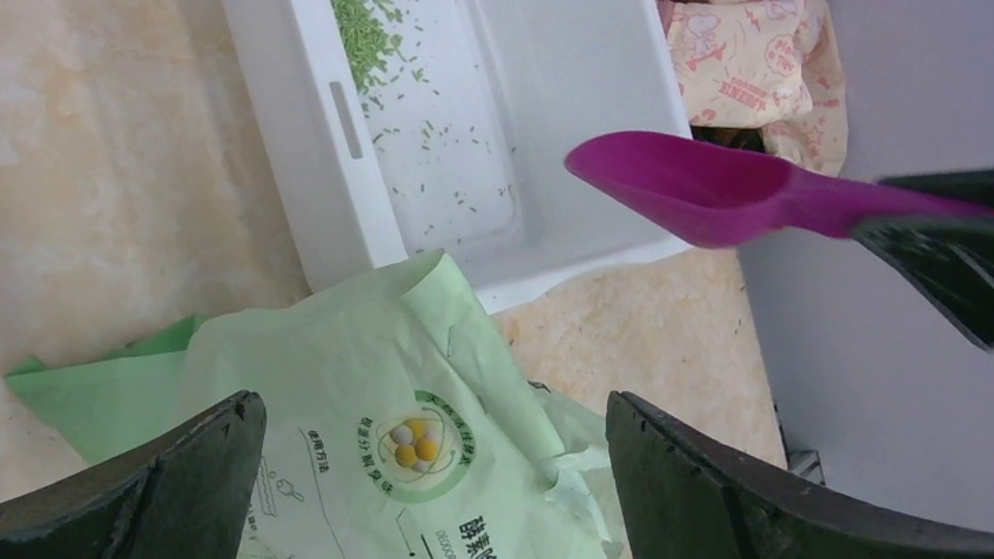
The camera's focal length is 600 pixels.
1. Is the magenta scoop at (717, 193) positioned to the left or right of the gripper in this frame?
right
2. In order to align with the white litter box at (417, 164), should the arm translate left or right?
left
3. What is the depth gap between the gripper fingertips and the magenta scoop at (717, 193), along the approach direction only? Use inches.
approx. 6.9 in
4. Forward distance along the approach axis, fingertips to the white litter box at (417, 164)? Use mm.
approx. 335 mm
